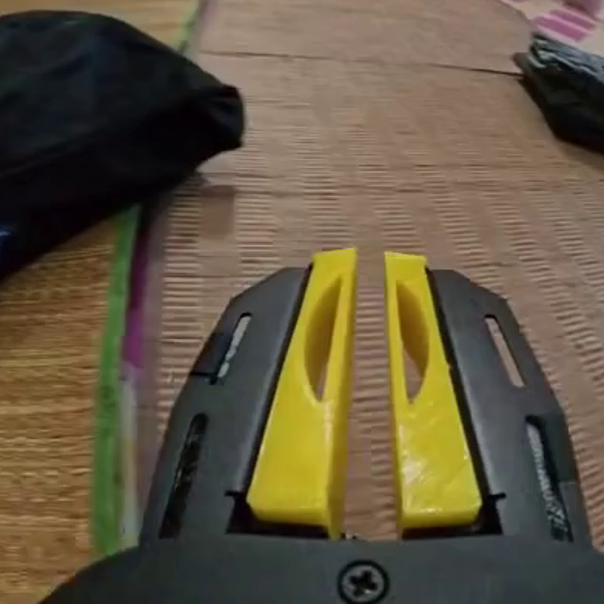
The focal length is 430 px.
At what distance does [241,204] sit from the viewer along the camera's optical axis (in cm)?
43.2

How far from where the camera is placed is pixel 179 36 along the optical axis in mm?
683

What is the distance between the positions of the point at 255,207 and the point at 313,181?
0.077m

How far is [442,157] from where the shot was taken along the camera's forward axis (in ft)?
1.675

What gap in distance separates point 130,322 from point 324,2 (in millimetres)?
916

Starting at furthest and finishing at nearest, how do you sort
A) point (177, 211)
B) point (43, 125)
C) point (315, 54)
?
point (315, 54) > point (177, 211) > point (43, 125)

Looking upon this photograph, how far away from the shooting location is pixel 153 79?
35.1cm

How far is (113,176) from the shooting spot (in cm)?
34.7

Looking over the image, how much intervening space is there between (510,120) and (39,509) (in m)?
0.734

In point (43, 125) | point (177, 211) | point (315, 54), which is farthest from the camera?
point (315, 54)

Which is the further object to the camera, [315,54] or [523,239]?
[315,54]

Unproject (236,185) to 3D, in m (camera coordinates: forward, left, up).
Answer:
(0.449, 0.071, 0.121)

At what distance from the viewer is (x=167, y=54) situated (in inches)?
14.26

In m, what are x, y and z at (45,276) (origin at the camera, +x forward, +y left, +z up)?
(0.354, 0.227, 0.017)

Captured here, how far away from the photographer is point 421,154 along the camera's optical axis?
1.671ft

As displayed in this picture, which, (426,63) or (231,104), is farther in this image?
(426,63)

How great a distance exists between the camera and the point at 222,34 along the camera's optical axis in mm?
706

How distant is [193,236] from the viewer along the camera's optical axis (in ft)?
1.325

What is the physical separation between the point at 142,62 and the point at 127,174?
0.350 ft

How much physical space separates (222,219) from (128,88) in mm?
150

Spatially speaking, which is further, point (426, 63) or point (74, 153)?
point (426, 63)

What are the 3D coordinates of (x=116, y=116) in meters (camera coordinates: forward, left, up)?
(0.330, 0.160, 0.148)

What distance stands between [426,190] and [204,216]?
24.5 cm
